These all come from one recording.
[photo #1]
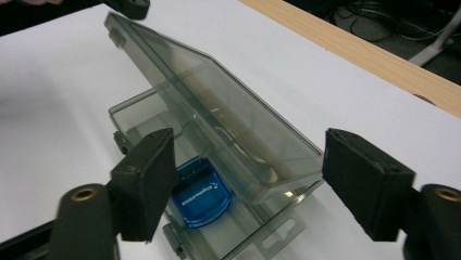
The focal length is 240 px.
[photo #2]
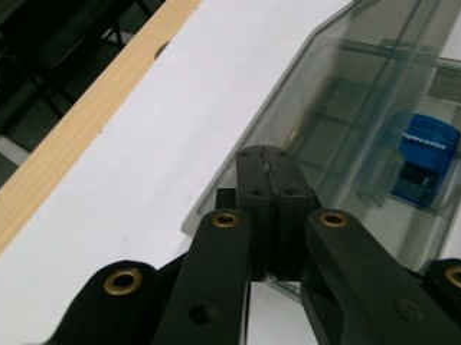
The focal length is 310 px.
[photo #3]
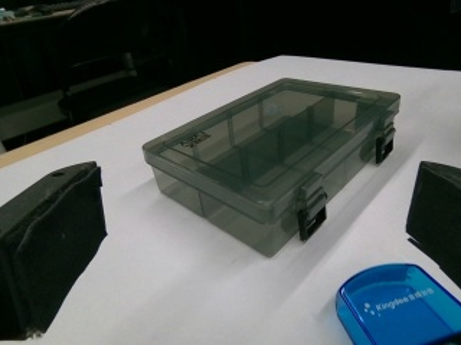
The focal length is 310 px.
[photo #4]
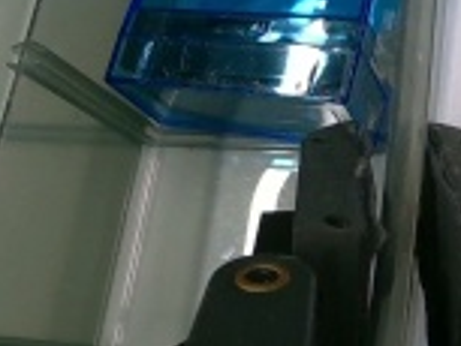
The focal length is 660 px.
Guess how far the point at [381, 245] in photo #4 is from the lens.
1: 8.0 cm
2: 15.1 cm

1: 8.0 cm

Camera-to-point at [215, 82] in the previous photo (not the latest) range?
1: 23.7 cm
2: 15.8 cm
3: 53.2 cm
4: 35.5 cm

3: 53.2 cm

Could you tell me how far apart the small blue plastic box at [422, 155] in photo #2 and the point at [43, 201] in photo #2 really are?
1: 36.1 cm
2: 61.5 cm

1: 36.1 cm

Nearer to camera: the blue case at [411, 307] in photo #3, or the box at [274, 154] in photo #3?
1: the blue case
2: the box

1: the blue case

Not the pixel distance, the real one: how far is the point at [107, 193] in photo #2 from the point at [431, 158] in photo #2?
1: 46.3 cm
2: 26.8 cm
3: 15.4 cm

2: 26.8 cm

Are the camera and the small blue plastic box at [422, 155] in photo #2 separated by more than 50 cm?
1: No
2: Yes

1: No

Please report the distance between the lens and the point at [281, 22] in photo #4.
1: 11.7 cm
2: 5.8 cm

1: 11.7 cm

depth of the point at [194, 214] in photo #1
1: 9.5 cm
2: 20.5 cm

2: 20.5 cm

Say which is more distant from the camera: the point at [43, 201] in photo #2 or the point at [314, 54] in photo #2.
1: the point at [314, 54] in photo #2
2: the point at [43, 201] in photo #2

2: the point at [43, 201] in photo #2

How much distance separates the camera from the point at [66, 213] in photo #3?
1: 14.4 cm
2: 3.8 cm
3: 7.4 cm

3: 7.4 cm

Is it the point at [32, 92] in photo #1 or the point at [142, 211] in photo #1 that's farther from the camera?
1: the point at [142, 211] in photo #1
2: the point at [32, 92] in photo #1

2: the point at [32, 92] in photo #1

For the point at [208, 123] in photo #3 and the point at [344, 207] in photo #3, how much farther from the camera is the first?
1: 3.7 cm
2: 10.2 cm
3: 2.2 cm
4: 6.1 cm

4: 6.1 cm

